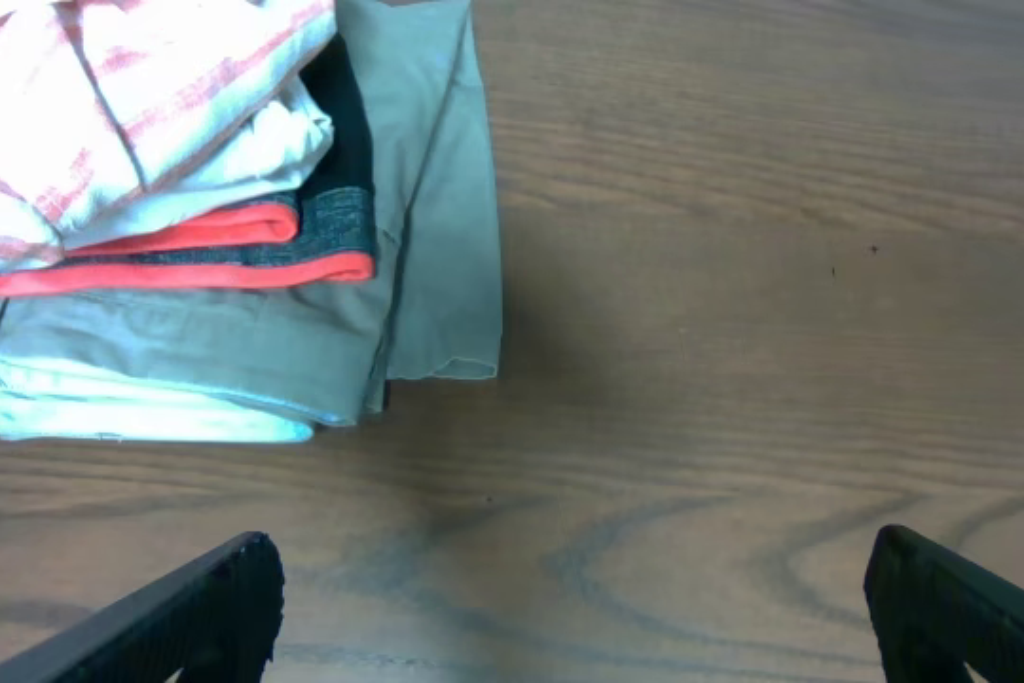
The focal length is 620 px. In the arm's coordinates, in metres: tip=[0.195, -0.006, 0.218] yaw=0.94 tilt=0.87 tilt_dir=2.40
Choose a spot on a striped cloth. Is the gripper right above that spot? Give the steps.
Striped cloth: at (109, 86)
Spot straight below the gripper: (497, 592)
Error right in the picture ~ -0.143 m
Error up in the picture ~ 0.150 m
Picture right, in the arm's axes = (cos(yaw), sin(yaw)) = (cos(0.94), sin(0.94)) = (0.590, 0.808)
Picture up, in the arm's axes = (-sin(yaw), cos(yaw)) = (-0.808, 0.590)
Move = error right * picture right + error up * picture up = -0.143 * (0.590, 0.808) + 0.150 * (-0.808, 0.590) = (-0.206, -0.027) m
New position = tip + move = (0.195, -0.006) + (-0.206, -0.027) = (-0.011, -0.033) m
Distance to move = sqrt((-0.206)**2 + (-0.027)**2) = 0.208 m
Lined up (within 0.02 m)? 0.208 >= 0.02, so no
